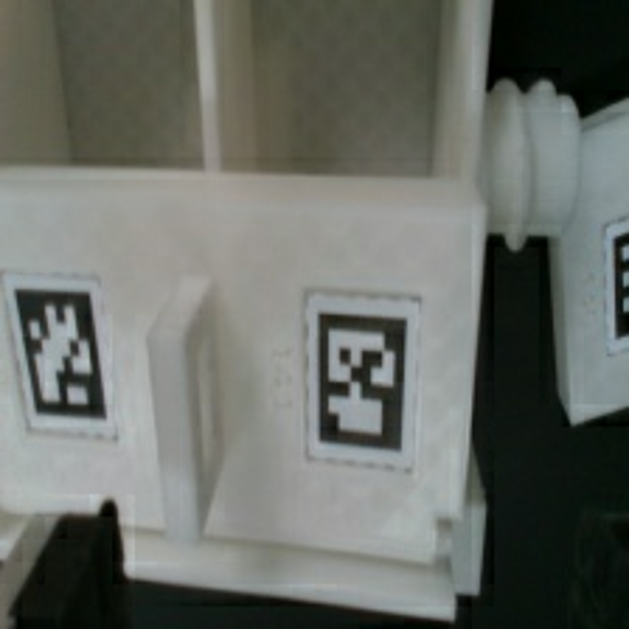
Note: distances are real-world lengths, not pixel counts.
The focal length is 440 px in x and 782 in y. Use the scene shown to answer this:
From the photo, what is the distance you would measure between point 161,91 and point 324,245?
0.081 meters

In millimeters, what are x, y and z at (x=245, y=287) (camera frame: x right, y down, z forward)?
(-17, -3, 101)

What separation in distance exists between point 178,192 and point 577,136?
3.67 inches

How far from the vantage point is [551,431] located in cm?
16.4

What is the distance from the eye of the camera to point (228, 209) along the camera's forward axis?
9.8 centimetres

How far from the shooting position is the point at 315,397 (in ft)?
0.349

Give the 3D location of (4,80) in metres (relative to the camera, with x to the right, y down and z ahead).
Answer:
(-0.090, -0.037, 0.126)

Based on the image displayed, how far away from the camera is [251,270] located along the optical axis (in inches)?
3.95

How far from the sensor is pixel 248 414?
0.357 feet

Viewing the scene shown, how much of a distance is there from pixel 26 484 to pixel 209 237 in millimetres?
69

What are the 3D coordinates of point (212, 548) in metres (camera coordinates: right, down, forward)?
(-0.029, 0.036, 0.120)

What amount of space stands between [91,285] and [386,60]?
9.2 centimetres

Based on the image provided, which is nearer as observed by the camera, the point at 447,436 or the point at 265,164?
the point at 447,436

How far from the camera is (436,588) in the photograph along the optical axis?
114 mm

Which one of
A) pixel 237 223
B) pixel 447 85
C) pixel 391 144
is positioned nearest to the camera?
pixel 237 223

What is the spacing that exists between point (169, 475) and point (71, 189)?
0.142 ft

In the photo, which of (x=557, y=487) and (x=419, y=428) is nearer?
(x=419, y=428)

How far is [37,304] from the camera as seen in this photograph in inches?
4.24

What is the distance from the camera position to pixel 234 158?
121 mm

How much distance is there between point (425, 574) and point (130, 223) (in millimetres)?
87

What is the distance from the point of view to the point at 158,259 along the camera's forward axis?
102 millimetres

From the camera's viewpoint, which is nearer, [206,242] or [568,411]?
[206,242]

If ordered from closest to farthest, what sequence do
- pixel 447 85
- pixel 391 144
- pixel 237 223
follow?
pixel 237 223 → pixel 447 85 → pixel 391 144
